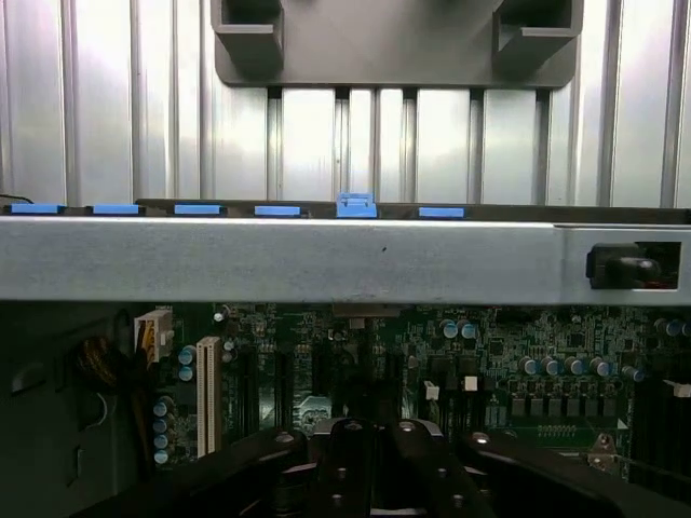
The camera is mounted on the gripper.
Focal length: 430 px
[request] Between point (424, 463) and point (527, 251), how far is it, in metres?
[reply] 0.050
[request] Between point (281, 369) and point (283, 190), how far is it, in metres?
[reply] 0.104
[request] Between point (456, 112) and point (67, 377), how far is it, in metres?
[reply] 0.240
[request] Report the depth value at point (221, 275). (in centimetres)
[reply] 8.5
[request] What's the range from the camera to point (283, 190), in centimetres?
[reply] 25.2
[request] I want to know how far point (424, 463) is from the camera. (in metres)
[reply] 0.091
